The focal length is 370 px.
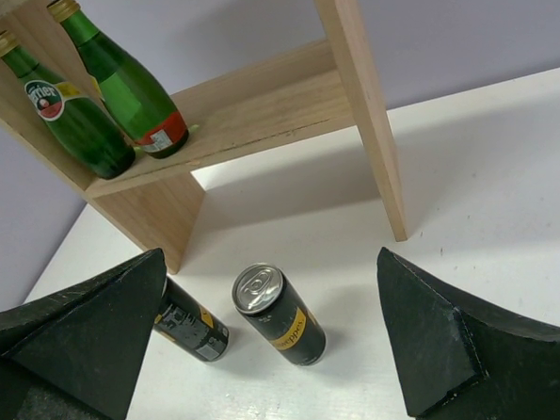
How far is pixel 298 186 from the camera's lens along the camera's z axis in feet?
2.143

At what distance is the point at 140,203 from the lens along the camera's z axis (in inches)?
23.23

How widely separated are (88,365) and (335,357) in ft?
1.246

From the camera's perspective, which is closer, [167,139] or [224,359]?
[167,139]

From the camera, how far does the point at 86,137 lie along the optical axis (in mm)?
443

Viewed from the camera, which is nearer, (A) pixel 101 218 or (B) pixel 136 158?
(B) pixel 136 158

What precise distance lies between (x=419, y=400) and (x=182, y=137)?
41.3 centimetres

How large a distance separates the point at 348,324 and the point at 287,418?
0.127 metres

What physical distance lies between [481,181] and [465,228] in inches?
3.26

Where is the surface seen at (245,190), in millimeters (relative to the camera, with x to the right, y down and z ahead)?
(-66, -37, 710)

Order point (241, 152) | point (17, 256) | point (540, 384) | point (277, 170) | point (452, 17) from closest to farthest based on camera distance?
point (540, 384) < point (241, 152) < point (452, 17) < point (277, 170) < point (17, 256)

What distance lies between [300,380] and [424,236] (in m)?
0.240

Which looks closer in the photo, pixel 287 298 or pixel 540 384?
pixel 540 384

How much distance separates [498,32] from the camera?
0.566 m

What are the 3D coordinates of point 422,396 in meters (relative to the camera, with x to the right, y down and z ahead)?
(0.039, 0.051, 0.100)

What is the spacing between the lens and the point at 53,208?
2.935 feet

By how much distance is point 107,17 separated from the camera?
0.653 metres

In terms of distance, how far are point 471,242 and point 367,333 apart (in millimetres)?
171

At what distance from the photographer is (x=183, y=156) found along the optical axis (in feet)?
1.461

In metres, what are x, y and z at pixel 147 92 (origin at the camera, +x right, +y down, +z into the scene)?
(-0.148, -0.131, 0.413)

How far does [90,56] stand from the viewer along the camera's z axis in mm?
385

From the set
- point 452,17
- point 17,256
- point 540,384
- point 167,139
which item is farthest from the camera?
point 17,256

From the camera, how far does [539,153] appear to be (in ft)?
1.618
